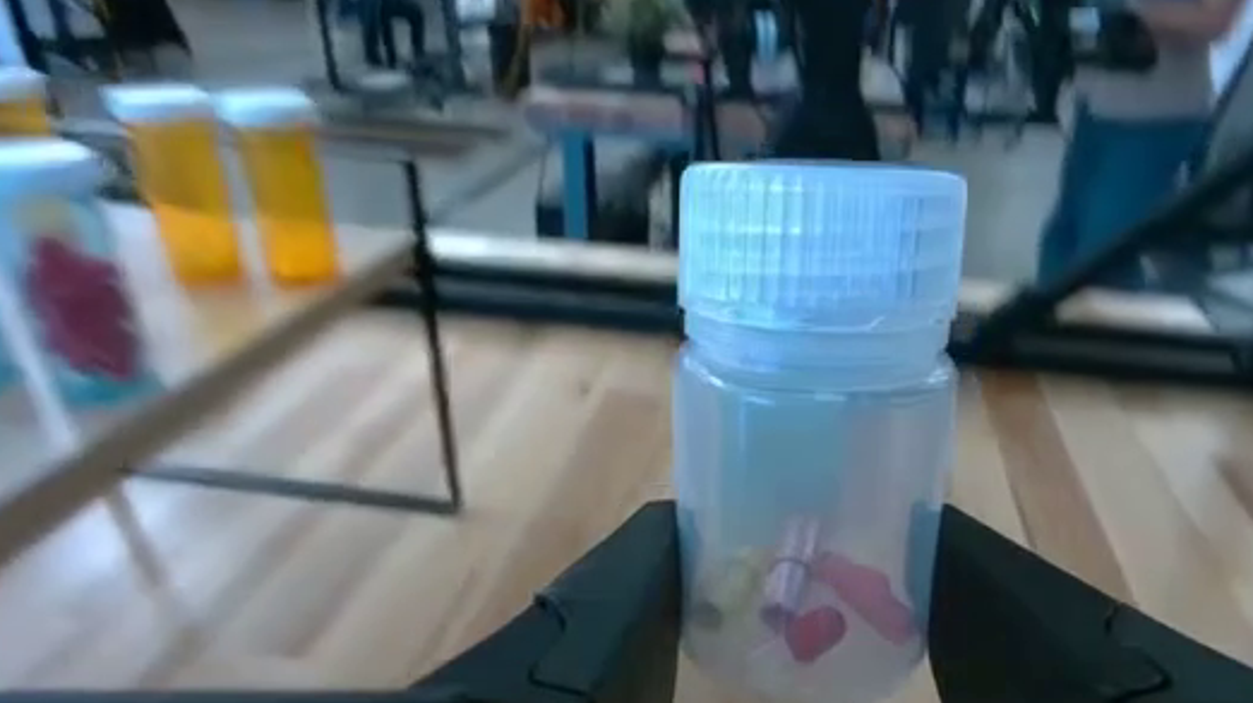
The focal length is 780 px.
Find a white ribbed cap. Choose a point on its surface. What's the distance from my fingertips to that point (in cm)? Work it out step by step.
Where the fingertips would meet: at (814, 542), depth ≈ 11.0 cm
White ribbed cap: at (819, 243), depth ≈ 7.9 cm
Forward = object depth - fingertip depth = 7.9 - 11.0 = -3.1 cm
Right of the fingertips ≈ -0.2 cm
Down from the fingertips ≈ -3.6 cm
Total distance = sqrt(forward^2 + right^2 + down^2) = sqrt((-3.1)^2 + (-0.2)^2 + (-3.6)^2) = 4.8 cm
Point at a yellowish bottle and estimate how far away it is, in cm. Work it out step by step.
Pixel: (164, 111)
Opposite edges: (145, 196), (223, 164)
Apparent size = sqrt((223 - 145)^2 + (196 - 164)^2) = 84 px
Physical size ≈ 2.7 cm
Depth = focal length * physical size / apparent size = 780 * 2.7 / 84 = 25.1 cm
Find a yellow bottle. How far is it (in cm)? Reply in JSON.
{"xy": [8, 99], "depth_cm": 26.2}
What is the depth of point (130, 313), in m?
0.20
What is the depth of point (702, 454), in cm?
9.1
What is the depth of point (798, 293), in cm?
8.1
